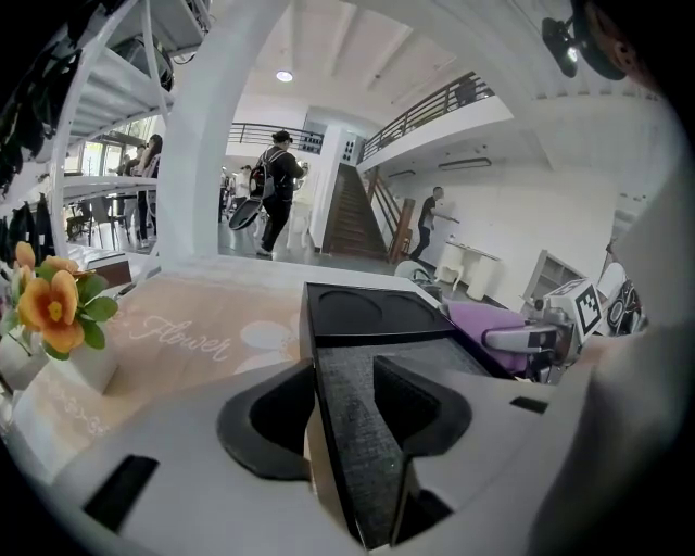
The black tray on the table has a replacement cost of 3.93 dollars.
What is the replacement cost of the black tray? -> The black tray's replacement cost is 3.93 dollars.
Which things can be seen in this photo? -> Orange flowers in a white pot, a black tray, a table, gripper jaws, a staircase, metal shelving and several people are in view.
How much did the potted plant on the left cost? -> The photo doesn't show a price, so I can't tell what it cost.
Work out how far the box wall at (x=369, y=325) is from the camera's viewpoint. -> 16.5 cm
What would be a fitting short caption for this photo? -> Gripper's view of a tabletop in a busy hall
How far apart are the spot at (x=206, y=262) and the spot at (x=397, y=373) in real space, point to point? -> 53.0 cm
